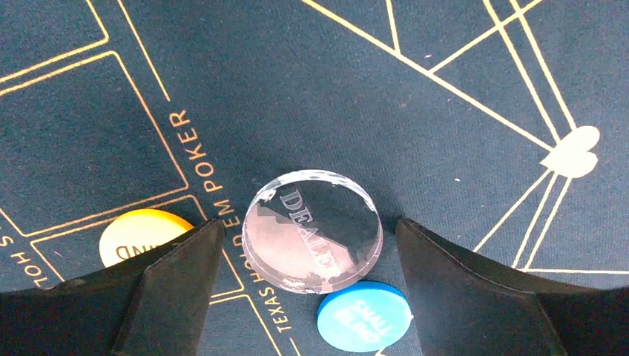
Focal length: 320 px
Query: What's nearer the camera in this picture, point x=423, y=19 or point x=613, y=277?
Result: Point x=423, y=19
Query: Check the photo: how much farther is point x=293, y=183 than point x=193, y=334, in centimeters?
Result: 2.3 cm
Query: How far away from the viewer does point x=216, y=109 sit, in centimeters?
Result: 12.5 cm
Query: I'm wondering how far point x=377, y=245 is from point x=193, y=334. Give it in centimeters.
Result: 8.4 cm
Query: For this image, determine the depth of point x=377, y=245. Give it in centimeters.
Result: 14.8 cm
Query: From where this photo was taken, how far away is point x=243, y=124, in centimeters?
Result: 12.8 cm
